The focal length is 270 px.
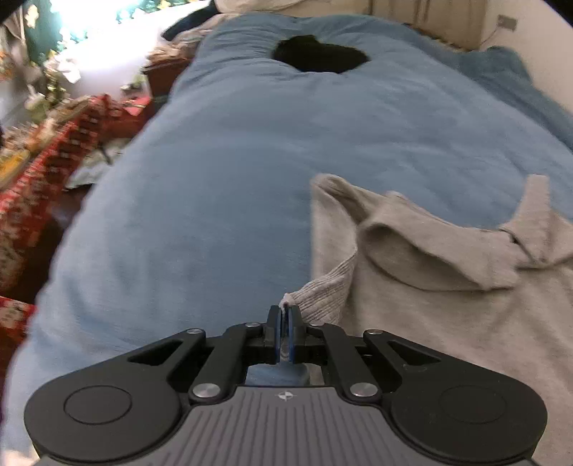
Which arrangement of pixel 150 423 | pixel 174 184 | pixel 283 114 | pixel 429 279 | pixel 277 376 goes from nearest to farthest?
pixel 150 423 → pixel 277 376 → pixel 429 279 → pixel 174 184 → pixel 283 114

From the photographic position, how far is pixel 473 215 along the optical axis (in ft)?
0.758

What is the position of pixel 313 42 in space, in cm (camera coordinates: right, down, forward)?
(6.6, -64.2, 65.3)

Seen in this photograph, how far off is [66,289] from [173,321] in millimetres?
137

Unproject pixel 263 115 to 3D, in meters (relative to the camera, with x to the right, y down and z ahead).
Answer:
(-0.041, -0.190, 0.347)

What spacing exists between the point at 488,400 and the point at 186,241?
21.4 centimetres

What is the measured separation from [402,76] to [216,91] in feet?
1.350

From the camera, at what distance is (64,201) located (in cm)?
102.2

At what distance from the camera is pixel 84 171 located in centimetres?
113.5

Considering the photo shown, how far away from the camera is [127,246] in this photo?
0.205m

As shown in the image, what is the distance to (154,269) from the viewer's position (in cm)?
18.9

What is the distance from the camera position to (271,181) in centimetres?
25.4

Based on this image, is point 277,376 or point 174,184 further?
point 174,184

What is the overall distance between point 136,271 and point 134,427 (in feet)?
0.575

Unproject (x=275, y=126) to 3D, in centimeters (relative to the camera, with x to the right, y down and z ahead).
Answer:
(-2.1, -16.1, 32.8)

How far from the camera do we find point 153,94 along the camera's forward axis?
1.131m

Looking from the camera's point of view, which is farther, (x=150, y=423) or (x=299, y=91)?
(x=299, y=91)

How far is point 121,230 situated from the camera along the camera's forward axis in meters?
0.219

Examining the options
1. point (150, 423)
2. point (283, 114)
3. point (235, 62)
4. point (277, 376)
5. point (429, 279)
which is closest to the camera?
point (150, 423)

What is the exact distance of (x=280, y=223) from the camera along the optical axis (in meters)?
0.221

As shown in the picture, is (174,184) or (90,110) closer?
(174,184)

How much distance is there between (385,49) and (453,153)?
0.633 meters

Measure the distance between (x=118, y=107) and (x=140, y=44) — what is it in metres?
0.673
